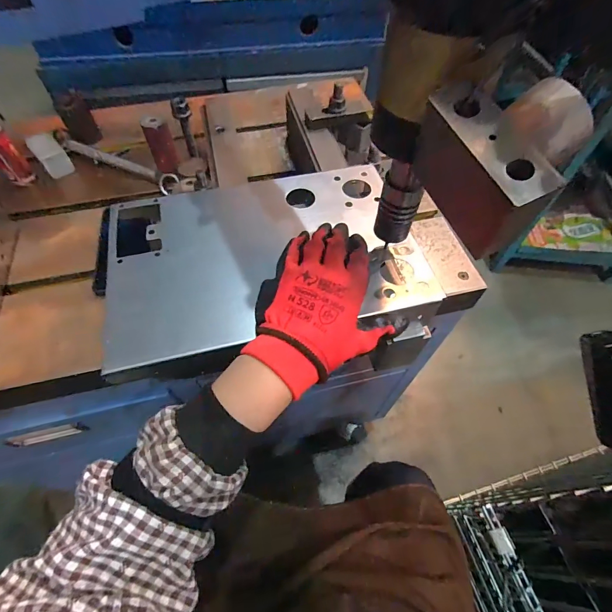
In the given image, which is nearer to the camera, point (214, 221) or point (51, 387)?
point (214, 221)

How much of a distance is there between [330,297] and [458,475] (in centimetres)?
105.9

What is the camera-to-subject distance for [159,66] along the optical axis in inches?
41.54

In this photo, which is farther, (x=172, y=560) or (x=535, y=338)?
(x=535, y=338)

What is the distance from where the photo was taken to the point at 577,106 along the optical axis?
0.182 metres

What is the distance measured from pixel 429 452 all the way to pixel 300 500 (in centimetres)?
44.0

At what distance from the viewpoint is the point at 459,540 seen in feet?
1.696

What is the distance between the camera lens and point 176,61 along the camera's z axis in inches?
40.86

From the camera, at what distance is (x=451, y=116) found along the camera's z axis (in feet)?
0.534

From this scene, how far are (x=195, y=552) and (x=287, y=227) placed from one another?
29.2 cm

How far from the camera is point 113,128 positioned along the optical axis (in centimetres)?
69.3

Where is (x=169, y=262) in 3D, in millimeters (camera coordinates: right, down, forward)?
(-136, -42, 337)

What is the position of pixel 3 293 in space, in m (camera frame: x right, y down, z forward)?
(-0.414, -0.016, 0.459)

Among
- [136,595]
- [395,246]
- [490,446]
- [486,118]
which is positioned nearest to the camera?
[486,118]

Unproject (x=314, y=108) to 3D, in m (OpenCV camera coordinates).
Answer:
(0.013, -0.307, 0.544)

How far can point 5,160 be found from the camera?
0.556 m

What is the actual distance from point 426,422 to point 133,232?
1.039 meters

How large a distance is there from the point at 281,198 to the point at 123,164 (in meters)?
0.388

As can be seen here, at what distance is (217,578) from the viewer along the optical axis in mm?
432

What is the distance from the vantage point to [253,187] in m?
0.393

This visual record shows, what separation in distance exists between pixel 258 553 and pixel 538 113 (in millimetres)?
563

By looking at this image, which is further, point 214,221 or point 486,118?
point 214,221

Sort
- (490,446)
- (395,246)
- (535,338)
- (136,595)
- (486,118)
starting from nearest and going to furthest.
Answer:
1. (486,118)
2. (136,595)
3. (395,246)
4. (490,446)
5. (535,338)
